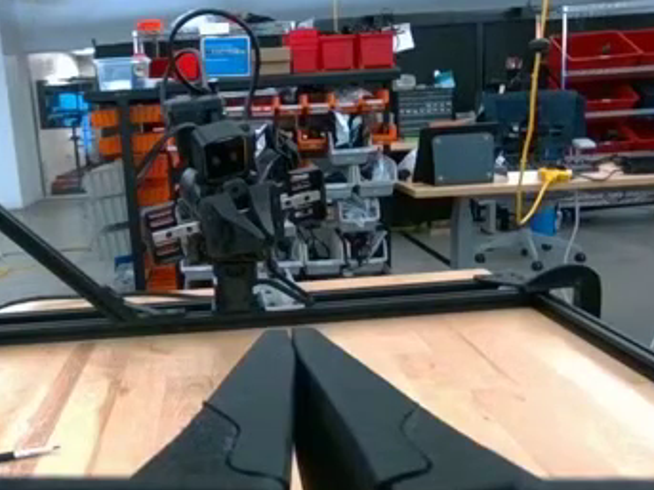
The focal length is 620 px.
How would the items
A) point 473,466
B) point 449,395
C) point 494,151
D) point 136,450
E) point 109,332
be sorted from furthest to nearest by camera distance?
point 494,151 > point 109,332 > point 449,395 > point 136,450 > point 473,466

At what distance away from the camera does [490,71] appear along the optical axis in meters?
4.768

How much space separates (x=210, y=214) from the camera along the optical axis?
22.58 inches

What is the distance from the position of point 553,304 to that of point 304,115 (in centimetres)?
159.9

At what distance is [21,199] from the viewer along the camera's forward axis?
4856 mm

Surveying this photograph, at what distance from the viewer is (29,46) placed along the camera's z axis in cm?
481.0

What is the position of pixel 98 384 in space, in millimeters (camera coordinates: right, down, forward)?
(-230, 141, 594)

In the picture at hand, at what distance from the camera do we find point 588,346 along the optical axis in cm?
69.1

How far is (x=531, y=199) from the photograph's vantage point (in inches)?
95.84

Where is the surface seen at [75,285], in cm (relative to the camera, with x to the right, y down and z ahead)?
(-30.1, 4.8, 70.3)

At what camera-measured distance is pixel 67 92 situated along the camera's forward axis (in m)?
4.881

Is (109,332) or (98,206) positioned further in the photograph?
(98,206)

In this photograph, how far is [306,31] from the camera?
2218mm

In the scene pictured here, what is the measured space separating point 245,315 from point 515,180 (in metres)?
1.830

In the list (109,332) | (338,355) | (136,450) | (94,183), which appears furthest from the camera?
(94,183)

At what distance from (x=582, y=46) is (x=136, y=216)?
2889 millimetres

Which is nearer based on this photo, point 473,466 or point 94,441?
point 473,466

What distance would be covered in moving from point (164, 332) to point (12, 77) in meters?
4.935

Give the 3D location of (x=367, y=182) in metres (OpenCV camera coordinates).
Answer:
(0.131, -0.223, 2.254)

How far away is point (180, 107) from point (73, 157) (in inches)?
190.66

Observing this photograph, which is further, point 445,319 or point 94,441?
point 445,319

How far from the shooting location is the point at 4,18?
4.737 meters

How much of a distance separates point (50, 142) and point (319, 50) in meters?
3.551
